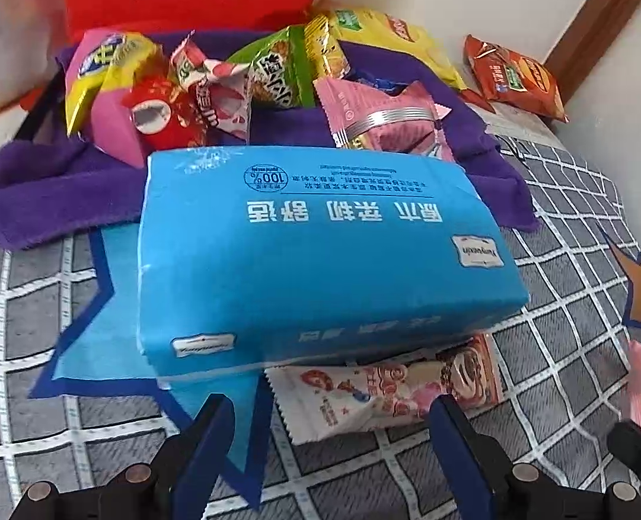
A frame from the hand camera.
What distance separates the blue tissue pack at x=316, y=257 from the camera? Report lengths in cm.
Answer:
11.9
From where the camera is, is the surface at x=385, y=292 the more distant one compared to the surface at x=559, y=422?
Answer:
No
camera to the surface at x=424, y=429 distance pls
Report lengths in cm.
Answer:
15.0
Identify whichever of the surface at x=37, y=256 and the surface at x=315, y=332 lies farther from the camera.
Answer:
surface at x=37, y=256
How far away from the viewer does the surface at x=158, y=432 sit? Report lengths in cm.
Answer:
12.3
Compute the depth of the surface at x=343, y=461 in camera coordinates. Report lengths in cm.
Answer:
13.4
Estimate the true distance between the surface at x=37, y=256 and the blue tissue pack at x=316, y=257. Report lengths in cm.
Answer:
15.1
